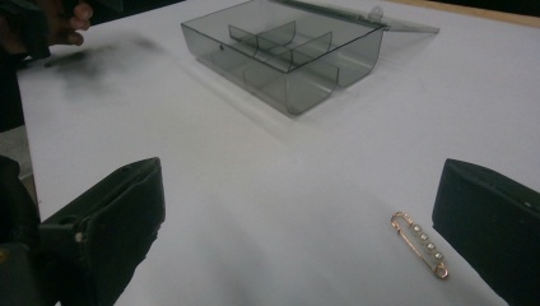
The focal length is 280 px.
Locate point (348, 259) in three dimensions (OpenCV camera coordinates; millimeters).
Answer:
(42, 56, 147)

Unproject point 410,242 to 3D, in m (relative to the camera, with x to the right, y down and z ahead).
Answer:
(0.077, 0.048, 0.149)

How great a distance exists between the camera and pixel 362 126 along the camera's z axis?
220mm

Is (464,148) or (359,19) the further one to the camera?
(359,19)

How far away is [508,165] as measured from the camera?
180mm

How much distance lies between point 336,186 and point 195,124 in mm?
136

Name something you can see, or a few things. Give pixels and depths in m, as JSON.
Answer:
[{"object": "pin", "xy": [422, 244], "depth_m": 0.149}]

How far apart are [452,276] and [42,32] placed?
36.3cm

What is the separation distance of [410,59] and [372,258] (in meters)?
0.231

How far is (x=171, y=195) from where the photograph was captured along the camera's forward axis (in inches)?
7.49

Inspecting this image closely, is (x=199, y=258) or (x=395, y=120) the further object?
(x=395, y=120)

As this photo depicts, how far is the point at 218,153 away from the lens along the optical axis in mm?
216

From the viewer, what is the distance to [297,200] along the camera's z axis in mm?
177

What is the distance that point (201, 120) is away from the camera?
0.249 m

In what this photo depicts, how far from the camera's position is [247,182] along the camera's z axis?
192 mm

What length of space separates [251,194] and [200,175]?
0.043 meters

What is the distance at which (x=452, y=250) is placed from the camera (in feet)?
0.474
